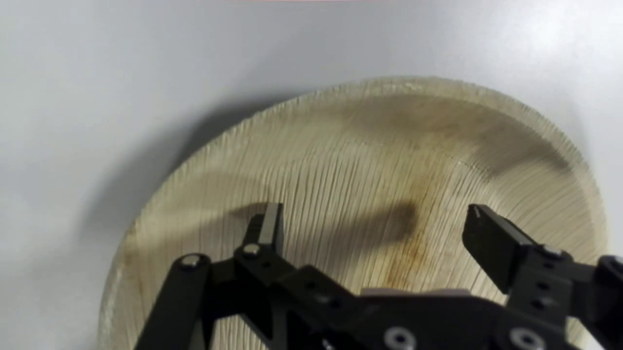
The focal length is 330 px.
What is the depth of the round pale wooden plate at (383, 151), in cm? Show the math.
True size ≈ 22.1 cm
Edges: (128, 229), (589, 170)
Apparent size = √((589 − 128)² + (229 − 170)²) = 465 px
Depth = focal length × true size ÷ apparent size = 330 × 22.1 ÷ 465 = 15.7 cm
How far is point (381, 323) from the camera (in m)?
0.07
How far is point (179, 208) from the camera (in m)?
0.14
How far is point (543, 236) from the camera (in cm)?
18.1
